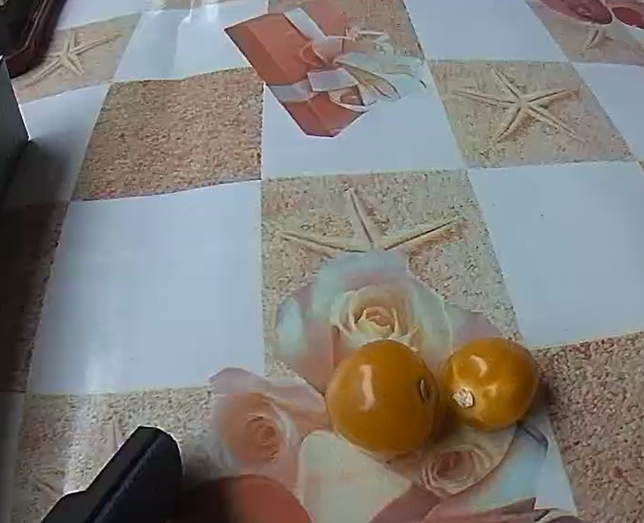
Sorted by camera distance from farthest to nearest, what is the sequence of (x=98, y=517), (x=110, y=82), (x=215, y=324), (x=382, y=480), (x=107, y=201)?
1. (x=110, y=82)
2. (x=107, y=201)
3. (x=215, y=324)
4. (x=382, y=480)
5. (x=98, y=517)

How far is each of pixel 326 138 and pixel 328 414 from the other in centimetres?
9.5

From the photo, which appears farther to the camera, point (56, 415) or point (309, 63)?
point (309, 63)

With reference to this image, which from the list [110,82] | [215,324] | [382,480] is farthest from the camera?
[110,82]

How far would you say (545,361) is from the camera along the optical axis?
0.427 ft

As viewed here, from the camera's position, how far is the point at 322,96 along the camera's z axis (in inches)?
7.86

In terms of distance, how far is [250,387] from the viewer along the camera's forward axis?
0.13m

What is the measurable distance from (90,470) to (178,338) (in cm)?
3.9

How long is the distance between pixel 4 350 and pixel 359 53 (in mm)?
168

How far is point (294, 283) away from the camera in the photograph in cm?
14.8

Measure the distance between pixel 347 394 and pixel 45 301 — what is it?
9.2 centimetres

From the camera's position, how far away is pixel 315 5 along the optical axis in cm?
24.9

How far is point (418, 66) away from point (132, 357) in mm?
152

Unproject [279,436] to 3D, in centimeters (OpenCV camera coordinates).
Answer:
(-1.0, 3.8, 12.2)

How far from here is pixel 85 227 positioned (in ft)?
0.54

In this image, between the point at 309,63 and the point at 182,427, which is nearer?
the point at 182,427

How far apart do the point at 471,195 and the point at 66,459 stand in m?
0.13

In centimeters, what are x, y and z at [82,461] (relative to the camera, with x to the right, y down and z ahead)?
(-5.7, 4.5, 11.9)

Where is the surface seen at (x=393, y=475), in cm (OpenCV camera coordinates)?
(1.4, 4.5, 11.5)

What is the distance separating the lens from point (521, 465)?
4.49 inches

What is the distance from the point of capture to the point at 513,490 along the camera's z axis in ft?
0.36

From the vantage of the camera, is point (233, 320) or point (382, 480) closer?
point (382, 480)

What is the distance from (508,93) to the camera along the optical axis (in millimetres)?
201
